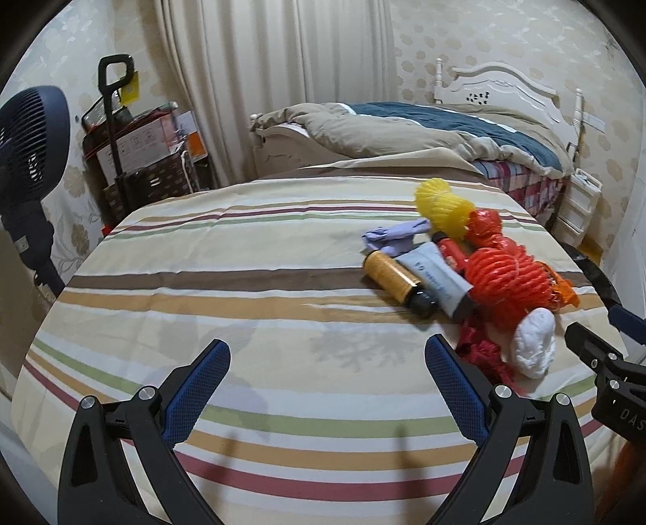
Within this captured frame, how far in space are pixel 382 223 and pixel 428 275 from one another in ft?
0.374

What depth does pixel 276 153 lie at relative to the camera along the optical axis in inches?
50.06

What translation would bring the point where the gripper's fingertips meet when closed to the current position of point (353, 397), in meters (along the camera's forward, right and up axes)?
(0.010, 0.019, -0.044)

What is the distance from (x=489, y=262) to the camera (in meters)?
0.147

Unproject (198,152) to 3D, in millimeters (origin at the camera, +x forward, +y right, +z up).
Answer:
(1383, -856, 807)

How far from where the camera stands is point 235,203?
14.23 inches

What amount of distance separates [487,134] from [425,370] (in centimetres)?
86.7

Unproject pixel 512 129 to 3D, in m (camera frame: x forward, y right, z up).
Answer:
(1.140, 1.317, 0.993)

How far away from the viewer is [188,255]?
0.878ft

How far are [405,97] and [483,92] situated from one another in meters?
0.896

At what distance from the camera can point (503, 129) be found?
1.038 metres

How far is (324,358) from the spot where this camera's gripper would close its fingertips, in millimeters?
42

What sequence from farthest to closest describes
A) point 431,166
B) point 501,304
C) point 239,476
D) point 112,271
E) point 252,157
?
point 252,157 > point 431,166 > point 112,271 > point 501,304 > point 239,476

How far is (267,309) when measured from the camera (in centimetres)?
20.0

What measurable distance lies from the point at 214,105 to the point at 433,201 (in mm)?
1837

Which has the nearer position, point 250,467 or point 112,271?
point 250,467

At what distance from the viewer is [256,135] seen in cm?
147.3

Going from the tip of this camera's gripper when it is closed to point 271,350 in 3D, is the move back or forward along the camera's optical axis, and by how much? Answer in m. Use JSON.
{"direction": "forward", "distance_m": 0.039}

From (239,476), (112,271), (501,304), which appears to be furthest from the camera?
(112,271)

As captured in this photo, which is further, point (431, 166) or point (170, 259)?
point (431, 166)

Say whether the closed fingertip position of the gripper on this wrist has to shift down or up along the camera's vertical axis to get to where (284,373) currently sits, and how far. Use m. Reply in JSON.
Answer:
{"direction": "down", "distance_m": 0.034}

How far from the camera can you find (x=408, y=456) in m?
0.107

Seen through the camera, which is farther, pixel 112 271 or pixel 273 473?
pixel 112 271

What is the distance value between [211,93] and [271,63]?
0.513 m

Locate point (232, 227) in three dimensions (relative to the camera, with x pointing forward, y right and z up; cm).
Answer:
(30.6, -12.0, 5.7)

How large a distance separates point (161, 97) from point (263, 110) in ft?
2.756

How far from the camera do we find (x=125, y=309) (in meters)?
0.204
